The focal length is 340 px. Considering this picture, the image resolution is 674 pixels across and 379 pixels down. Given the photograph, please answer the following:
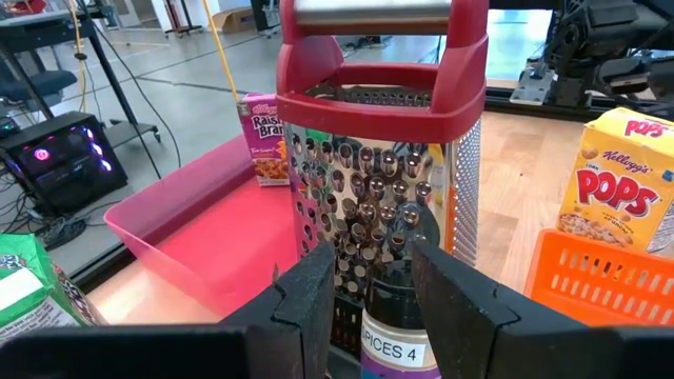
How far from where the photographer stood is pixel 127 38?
5.268 metres

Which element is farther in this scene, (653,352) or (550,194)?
(550,194)

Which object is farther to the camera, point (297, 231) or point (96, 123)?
point (96, 123)

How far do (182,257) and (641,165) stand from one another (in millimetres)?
430

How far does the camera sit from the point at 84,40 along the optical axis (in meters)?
2.461

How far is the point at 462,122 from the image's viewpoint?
16.5 centimetres

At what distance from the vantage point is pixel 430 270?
0.288 ft

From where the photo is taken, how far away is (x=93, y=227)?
73.82 inches

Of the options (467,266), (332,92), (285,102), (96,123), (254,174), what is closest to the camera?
(467,266)

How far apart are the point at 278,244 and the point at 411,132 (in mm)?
166

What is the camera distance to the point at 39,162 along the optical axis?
185.2 cm

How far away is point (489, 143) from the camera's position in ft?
1.707

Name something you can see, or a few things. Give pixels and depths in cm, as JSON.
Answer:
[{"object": "red-and-silver grater", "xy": [380, 158], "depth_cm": 18.1}, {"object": "dark bottle labelled SPICES", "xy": [395, 342], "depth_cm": 17.0}]

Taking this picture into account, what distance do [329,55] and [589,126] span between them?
226 millimetres

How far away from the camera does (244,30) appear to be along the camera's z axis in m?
5.970

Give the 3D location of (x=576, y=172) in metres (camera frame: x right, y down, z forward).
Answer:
(0.212, -0.019, 0.302)

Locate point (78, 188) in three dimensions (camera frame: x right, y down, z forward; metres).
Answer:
(-1.575, -0.026, 2.032)

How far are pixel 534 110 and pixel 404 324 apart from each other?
21.60 inches
